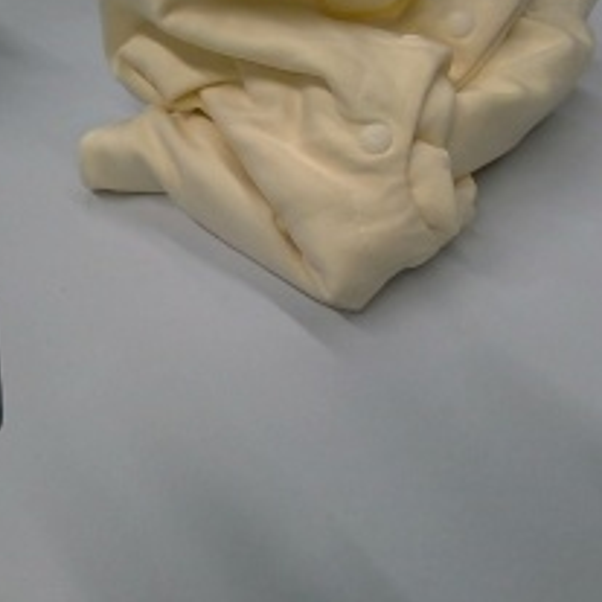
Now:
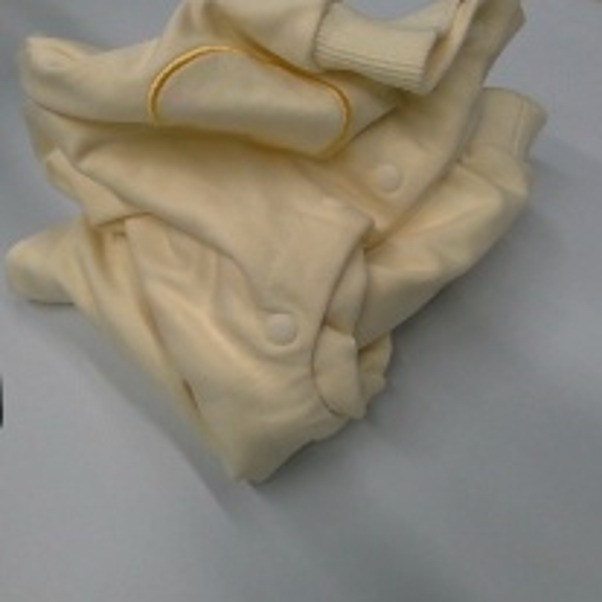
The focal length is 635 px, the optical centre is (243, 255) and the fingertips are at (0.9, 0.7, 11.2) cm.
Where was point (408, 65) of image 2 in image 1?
out of view
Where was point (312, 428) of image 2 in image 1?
[410, 242]
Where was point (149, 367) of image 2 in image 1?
[239, 212]
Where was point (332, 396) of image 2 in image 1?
[429, 208]
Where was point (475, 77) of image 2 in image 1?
out of view
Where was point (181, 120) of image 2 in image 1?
out of view
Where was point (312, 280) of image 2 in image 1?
[403, 90]
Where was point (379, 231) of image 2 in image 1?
[455, 76]
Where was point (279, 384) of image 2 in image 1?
[376, 194]
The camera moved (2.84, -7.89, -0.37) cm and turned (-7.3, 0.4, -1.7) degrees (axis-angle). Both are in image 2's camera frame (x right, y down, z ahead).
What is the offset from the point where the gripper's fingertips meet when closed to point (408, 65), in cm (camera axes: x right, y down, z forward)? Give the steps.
Same point in image 1: out of view, so can't triangulate
Estimated depth ≈ 18.5 cm
Right of the camera = (x - centre x) · depth / focal length = (408 - 243) · 18.5 / 635 = 4.8 cm
Down from the camera = (y - centre y) · depth / focal length = (65 - 255) · 18.5 / 635 = -5.5 cm
Offset = (right, down, depth) - fingertips = (4.8, -5.5, 18.5) - (0.9, 0.7, 11.2) = (3.9, -6.2, 7.3) cm
Between the fingers? no
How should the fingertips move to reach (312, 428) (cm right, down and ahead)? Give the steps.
Same point in image 1: (410, 242)
Lens distortion: small
Corrected for the turn = (410, 242) rotated by (7.3, -0.4, 1.7) degrees = (408, 165)
Shift in y = 165 - 428 = -263 px
Pixels from centre = 165 - 255 = -90 px
Depth = (focal length · move down - pixels from centre · move ahead) / shift = (635 · (-7.89) - (-90) · (-0.37)) / (-263) = (-5010.15 - 33.3) / (-263) = -5043.45 / (-263) = 19.2 cm
Right of the camera = (x - centre x) · depth / focal length = (312 - 243) · 19.2 / 635 = 2.1 cm
Down from the camera = (y - centre y) · depth / focal length = (428 - 255) · 19.2 / 635 = 5.2 cm
Offset = (right, down, depth) - fingertips = (2.1, 5.2, 19.2) - (0.9, 0.7, 11.2) = (1.2, 4.5, 8.0) cm
Between the fingers? no
